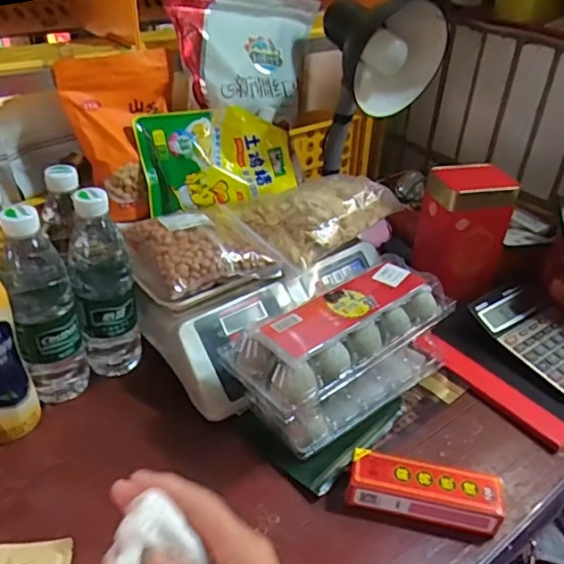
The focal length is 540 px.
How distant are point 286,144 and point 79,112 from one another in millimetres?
254

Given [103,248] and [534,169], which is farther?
[534,169]

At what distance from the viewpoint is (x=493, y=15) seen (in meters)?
0.844

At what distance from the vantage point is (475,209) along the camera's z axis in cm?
62.7

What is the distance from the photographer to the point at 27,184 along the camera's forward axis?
68.0cm

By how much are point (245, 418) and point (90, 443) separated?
0.502ft

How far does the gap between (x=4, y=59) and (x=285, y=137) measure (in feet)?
1.078

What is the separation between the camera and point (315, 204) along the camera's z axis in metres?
0.640

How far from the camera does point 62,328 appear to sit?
1.763 feet

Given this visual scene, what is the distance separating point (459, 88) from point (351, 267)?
395 mm

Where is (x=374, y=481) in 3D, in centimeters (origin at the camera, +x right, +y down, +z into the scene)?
(8.1, 17.4, 47.6)

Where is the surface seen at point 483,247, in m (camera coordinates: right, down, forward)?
(0.241, -0.041, 0.643)

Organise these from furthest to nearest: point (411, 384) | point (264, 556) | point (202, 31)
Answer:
point (202, 31) > point (411, 384) > point (264, 556)

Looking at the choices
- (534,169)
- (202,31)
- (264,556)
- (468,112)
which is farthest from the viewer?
(468,112)

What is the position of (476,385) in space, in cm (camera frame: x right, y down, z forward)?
(21.2, 11.2, 58.9)

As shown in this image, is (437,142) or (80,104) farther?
(437,142)

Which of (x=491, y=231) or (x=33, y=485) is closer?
(x=33, y=485)

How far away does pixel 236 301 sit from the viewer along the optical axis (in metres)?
0.589

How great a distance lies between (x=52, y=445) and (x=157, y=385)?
0.387 feet

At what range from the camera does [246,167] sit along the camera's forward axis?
0.697m

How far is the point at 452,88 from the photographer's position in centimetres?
87.7

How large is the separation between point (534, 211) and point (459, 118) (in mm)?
210

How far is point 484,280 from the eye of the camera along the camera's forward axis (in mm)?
659
